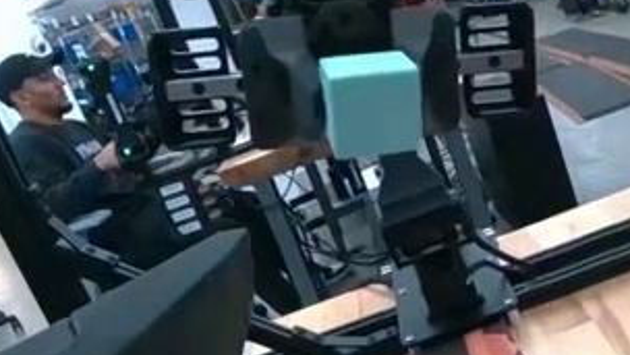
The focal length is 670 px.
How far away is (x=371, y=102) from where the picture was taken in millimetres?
237

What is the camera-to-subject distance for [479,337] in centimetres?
65.4

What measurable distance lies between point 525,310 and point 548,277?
0.043 m

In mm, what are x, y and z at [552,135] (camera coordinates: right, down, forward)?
(915, -159, 2479)

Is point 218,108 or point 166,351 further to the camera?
point 218,108

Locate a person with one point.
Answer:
(34, 113)

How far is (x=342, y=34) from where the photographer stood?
0.308 m

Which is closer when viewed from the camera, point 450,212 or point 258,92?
point 258,92

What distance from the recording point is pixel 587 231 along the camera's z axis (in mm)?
764

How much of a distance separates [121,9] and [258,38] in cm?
469.1

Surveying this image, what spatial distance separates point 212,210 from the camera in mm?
2094

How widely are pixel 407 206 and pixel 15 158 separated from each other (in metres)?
0.375

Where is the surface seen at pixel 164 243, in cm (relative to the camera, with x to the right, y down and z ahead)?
(-44.8, 19.9, 215.4)

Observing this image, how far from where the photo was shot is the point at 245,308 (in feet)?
0.338

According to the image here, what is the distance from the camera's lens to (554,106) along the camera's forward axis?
4.024 metres

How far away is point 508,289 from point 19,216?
1.580 feet

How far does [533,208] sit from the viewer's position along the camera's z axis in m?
2.533

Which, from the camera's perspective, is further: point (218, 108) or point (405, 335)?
point (405, 335)
